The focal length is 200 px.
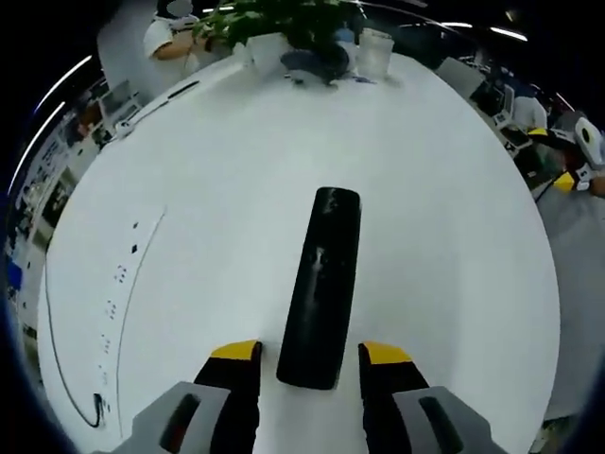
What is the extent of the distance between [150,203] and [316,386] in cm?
27.9

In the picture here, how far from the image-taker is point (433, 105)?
0.320m

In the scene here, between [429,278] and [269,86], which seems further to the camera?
[269,86]

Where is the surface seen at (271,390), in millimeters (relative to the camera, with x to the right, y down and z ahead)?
(-31, 112, 119)

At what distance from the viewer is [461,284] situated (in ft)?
0.494

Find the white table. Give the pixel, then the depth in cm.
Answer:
(208,170), 21.7 cm

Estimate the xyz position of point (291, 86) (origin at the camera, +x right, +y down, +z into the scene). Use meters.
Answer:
(-0.045, -0.331, 0.331)

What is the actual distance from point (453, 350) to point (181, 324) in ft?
0.793

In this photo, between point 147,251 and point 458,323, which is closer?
point 458,323

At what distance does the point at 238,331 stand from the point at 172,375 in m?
0.088

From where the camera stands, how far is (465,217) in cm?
18.4

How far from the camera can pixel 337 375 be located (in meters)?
0.122

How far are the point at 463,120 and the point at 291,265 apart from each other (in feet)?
1.653

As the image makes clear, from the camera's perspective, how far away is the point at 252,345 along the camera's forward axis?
96 millimetres

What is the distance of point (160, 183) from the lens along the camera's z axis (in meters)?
0.214

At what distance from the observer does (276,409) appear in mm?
112

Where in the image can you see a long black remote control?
(321, 288)

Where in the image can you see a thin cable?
(61, 373)

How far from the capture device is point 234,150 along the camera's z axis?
0.231 metres

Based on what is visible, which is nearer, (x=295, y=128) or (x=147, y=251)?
(x=147, y=251)
